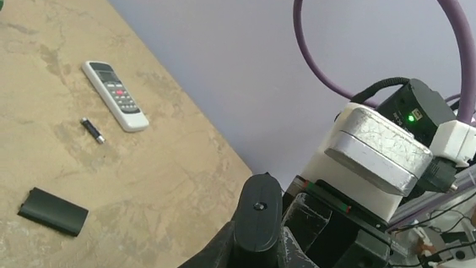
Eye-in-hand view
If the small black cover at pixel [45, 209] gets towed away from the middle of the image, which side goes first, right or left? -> Left
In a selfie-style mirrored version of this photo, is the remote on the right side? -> Yes
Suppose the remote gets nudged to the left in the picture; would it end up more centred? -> No
